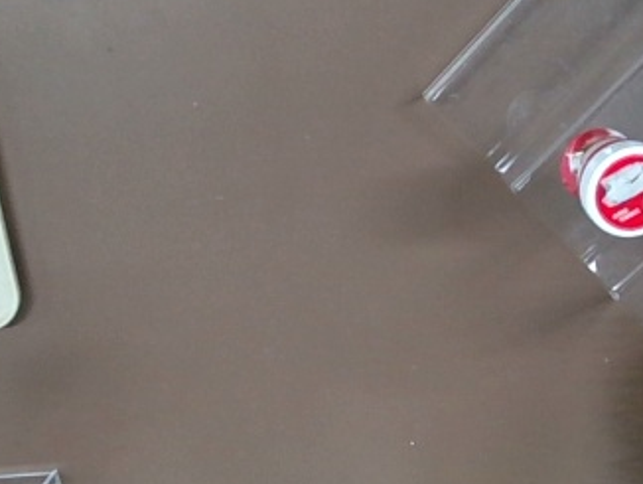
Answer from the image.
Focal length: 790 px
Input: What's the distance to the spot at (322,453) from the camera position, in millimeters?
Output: 683 mm, roughly.
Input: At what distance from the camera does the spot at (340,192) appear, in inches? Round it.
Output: It's 24 in away.
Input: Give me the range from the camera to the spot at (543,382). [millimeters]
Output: Its depth is about 649 mm.
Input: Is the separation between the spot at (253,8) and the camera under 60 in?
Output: yes
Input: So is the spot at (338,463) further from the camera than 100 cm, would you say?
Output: no
